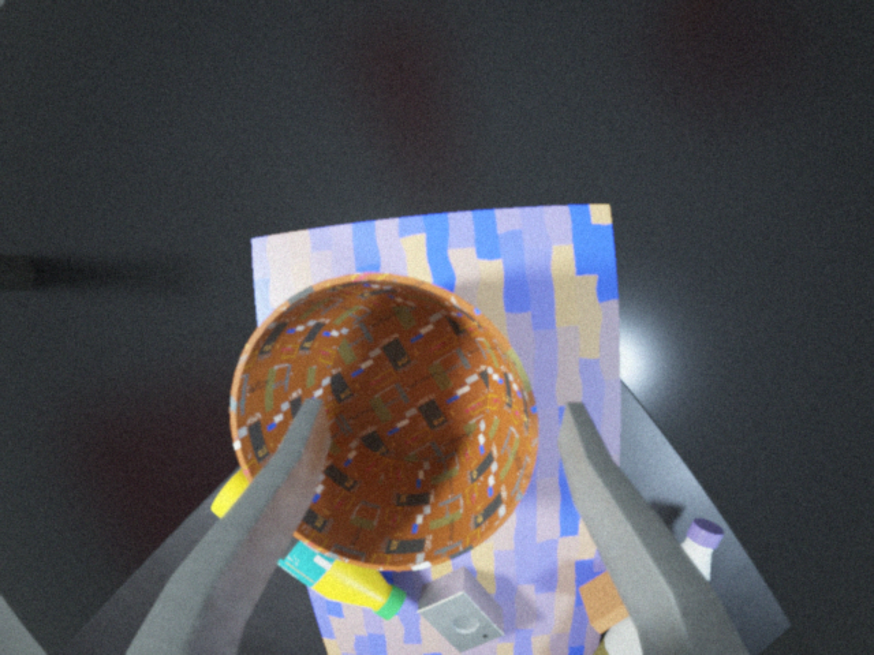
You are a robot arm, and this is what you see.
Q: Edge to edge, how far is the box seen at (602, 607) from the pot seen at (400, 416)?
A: 16cm
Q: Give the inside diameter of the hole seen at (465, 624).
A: 2cm
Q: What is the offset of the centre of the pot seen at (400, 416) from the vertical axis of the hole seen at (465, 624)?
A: 20cm
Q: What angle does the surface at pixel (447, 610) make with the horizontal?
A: 1 deg
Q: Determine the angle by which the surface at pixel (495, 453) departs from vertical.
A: 8 deg
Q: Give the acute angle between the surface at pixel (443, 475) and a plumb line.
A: 13 deg
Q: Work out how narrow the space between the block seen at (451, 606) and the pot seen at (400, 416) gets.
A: 9cm
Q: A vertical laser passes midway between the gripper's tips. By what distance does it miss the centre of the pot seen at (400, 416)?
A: 4cm
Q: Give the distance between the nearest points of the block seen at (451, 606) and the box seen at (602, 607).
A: 7cm
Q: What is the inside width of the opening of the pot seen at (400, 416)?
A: 15cm
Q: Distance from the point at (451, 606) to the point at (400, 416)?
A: 16cm
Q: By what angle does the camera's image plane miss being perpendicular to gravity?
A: 6 deg
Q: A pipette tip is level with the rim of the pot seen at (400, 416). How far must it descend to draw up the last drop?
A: 11cm
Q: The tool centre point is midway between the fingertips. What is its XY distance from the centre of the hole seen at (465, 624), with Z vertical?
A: 22cm
